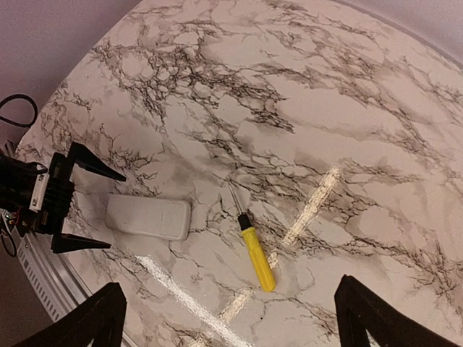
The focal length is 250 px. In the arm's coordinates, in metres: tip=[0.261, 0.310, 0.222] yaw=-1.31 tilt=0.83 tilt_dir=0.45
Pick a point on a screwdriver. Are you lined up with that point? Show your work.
Screwdriver: pixel (262, 269)
Going straight down, the gripper lands at: (263, 271)
Offset right in the picture ≈ 0.000 m
Offset up in the picture ≈ 0.002 m
Picture right, in the arm's axes = (cos(yaw), sin(yaw)) = (cos(-1.31), sin(-1.31)) = (0.258, -0.966)
Picture up, in the arm's axes = (-sin(yaw), cos(yaw)) = (0.966, 0.258)
Move = offset right × picture right + offset up × picture up = 0.000 × (0.258, -0.966) + 0.002 × (0.966, 0.258) = (0.002, 0.001) m
Target = tip + move = (0.261, 0.310) + (0.002, 0.001) = (0.263, 0.311) m
Length of the move = √(0.002² + 0.001²) = 0.002 m
Lined up (within 0.02 m)? 0.002 < 0.02, so yes
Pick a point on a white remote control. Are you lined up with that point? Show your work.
White remote control: pixel (161, 218)
Going straight down, the gripper lands at: (263, 271)
Offset right in the picture ≈ -0.134 m
Offset up in the picture ≈ 0.069 m
Picture right, in the arm's axes = (cos(yaw), sin(yaw)) = (cos(-1.31), sin(-1.31)) = (0.258, -0.966)
Picture up, in the arm's axes = (-sin(yaw), cos(yaw)) = (0.966, 0.258)
Move = offset right × picture right + offset up × picture up = -0.134 × (0.258, -0.966) + 0.069 × (0.966, 0.258) = (0.032, 0.147) m
Target = tip + move = (0.261, 0.310) + (0.032, 0.147) = (0.293, 0.457) m
Length of the move = √(0.032² + 0.147²) = 0.150 m
Lined up (within 0.02 m)? 0.150 ≥ 0.02, so no
